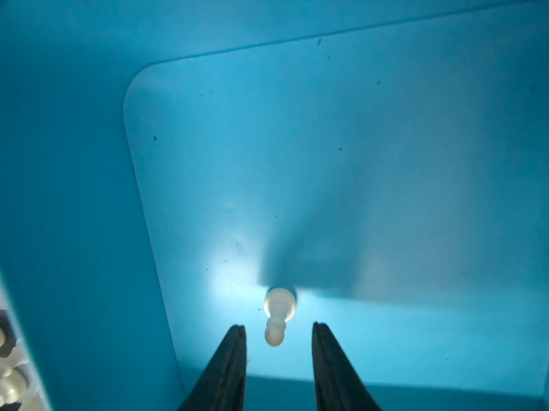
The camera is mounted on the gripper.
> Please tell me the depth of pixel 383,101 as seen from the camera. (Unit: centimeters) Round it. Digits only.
9
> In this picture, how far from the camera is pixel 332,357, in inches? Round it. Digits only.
3
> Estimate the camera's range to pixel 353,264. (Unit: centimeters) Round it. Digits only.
10
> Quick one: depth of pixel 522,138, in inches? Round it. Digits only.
3
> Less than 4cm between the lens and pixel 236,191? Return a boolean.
False
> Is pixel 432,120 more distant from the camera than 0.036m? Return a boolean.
True
